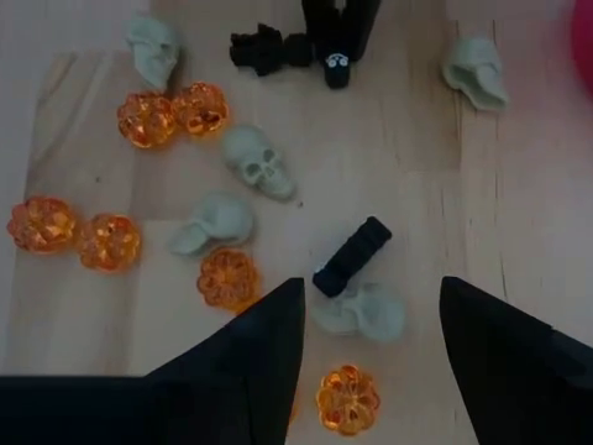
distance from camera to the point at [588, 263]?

approximately 15.3 cm

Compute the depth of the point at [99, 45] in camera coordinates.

approximately 19.4 cm

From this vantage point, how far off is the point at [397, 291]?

approximately 15.9 cm

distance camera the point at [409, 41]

approximately 18.0 cm

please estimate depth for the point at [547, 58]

approximately 17.2 cm

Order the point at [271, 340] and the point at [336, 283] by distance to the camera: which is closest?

the point at [271, 340]

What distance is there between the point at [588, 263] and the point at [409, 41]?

approximately 12.3 cm

